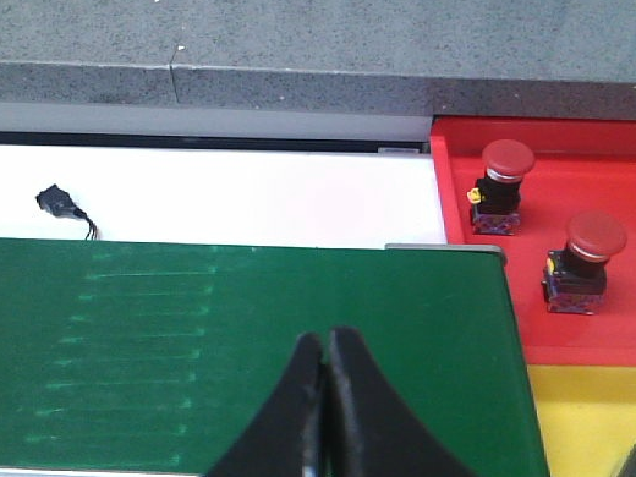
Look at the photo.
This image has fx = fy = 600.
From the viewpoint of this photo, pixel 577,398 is 39.1 cm away.
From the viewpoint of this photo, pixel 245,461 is 7.3 cm away.
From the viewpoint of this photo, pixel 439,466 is 7.1 cm away.
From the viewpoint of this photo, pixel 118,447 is 31.3 cm away.
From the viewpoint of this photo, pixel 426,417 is 32.0 cm away.
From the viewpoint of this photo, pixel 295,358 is 10.1 cm away.
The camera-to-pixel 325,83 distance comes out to 49.3 cm.
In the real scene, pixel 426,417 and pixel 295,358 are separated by 23.9 cm, point to point.
